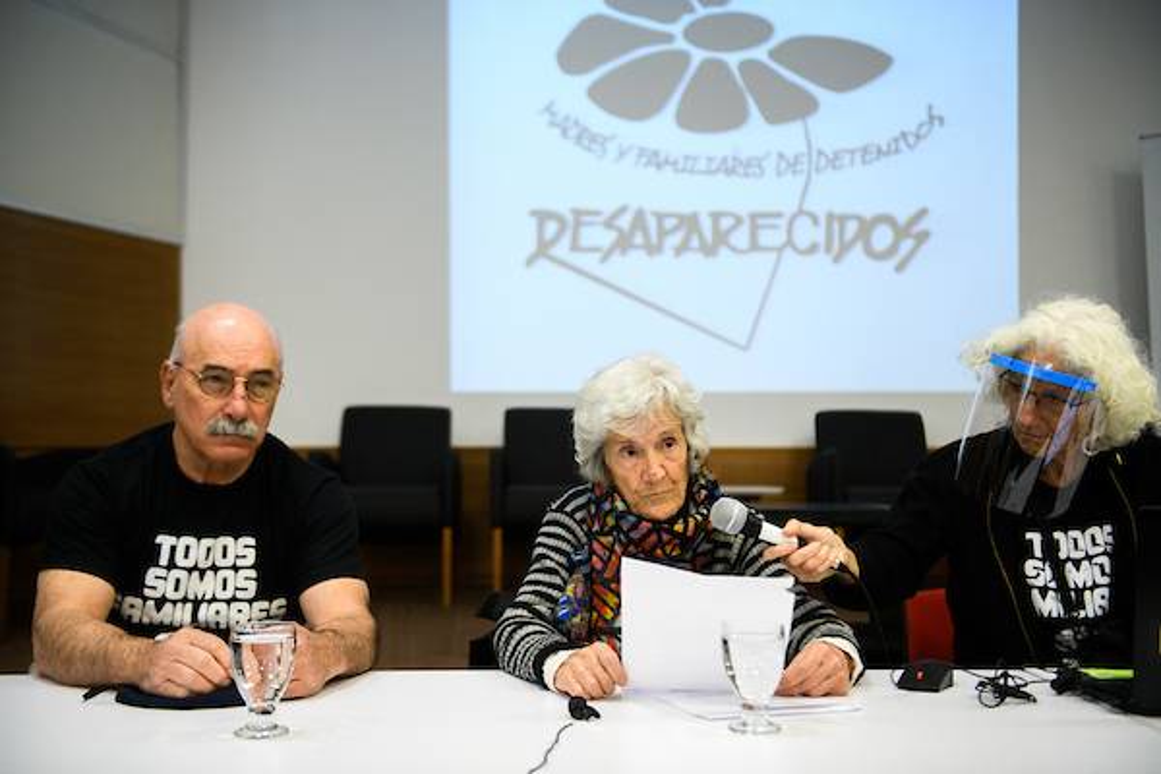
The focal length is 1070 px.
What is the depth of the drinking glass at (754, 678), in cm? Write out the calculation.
Edges: (754, 623), (754, 734)
Actual size ≈ 14.8 cm
Size in pixels = 734 − 623 = 111 px
Distance = focal length × actual size ÷ size in pixels = 1070 × 14.8 ÷ 111 = 142.7 cm
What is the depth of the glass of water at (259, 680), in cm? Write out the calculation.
Edges: (262, 620), (262, 738)
Actual size ≈ 15.4 cm
Size in pixels = 738 − 620 = 118 px
Distance = focal length × actual size ÷ size in pixels = 1070 × 15.4 ÷ 118 = 139.6 cm
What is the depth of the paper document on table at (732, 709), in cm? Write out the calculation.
Edges: (657, 701), (860, 709)
Actual size ≈ 29.8 cm
Size in pixels = √((860 − 657)² + (709 − 701)²) = 203 px
Distance = focal length × actual size ÷ size in pixels = 1070 × 29.8 ÷ 203 = 157.1 cm
